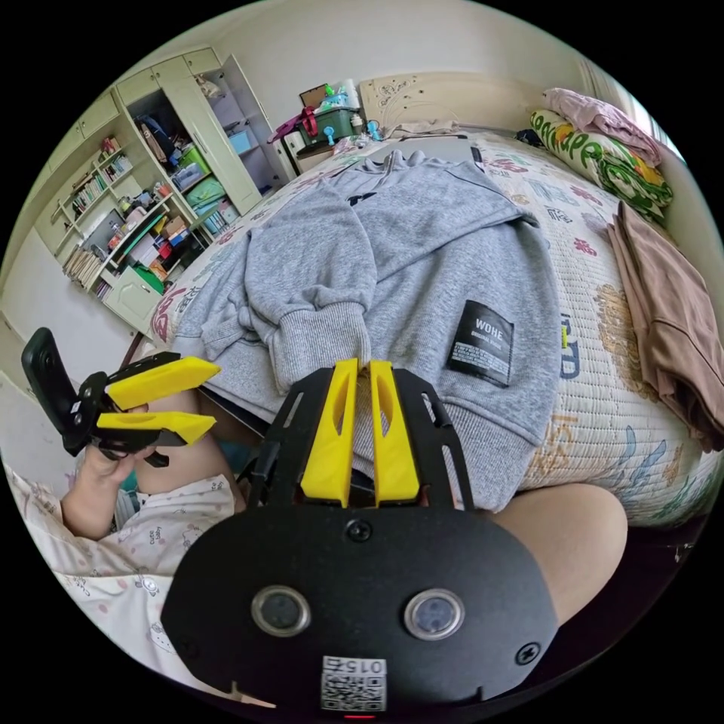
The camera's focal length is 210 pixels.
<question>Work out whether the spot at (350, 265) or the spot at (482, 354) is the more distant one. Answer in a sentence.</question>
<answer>Between the spot at (350, 265) and the spot at (482, 354), the object deeper in the scene is the spot at (350, 265).</answer>
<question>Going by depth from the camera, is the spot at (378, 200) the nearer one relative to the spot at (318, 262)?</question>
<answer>No</answer>
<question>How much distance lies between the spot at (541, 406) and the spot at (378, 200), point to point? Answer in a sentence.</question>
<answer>The distance of the spot at (541, 406) from the spot at (378, 200) is about 18.0 in.</answer>
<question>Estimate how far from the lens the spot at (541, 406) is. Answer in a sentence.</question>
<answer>The image puts the spot at (541, 406) at a depth of 6.1 in.</answer>
